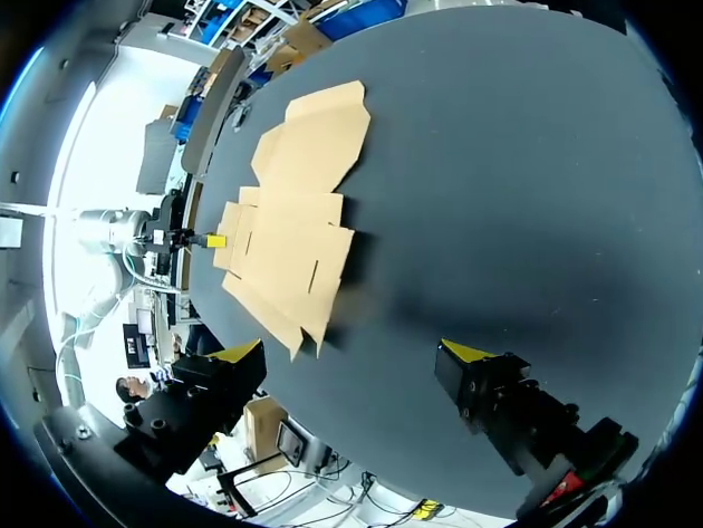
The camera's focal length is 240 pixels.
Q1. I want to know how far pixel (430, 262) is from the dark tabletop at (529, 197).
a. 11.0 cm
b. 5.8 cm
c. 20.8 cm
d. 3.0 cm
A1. a. 11.0 cm

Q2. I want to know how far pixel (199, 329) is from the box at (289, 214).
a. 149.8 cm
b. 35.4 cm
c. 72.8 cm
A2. a. 149.8 cm

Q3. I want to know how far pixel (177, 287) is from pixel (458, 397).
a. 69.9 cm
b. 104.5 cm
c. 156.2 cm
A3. c. 156.2 cm

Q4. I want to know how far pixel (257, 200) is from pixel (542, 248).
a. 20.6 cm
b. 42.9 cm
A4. b. 42.9 cm

